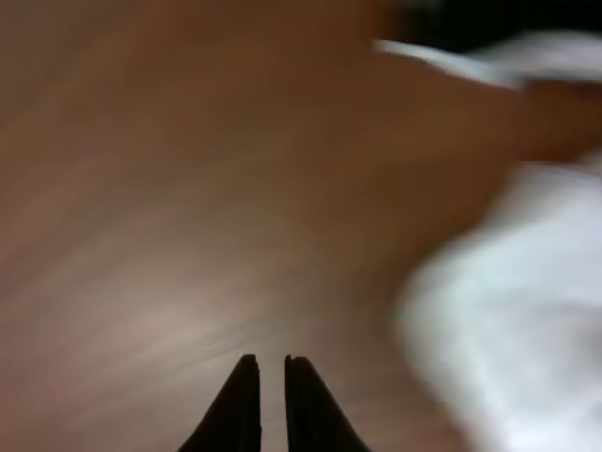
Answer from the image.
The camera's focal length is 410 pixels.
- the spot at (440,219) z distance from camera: 30 centimetres
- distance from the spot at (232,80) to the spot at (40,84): 30 centimetres
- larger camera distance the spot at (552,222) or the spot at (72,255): the spot at (72,255)
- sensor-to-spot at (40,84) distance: 50 centimetres
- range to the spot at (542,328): 27 centimetres
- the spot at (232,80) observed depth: 39 centimetres
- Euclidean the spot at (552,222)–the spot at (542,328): 7 centimetres
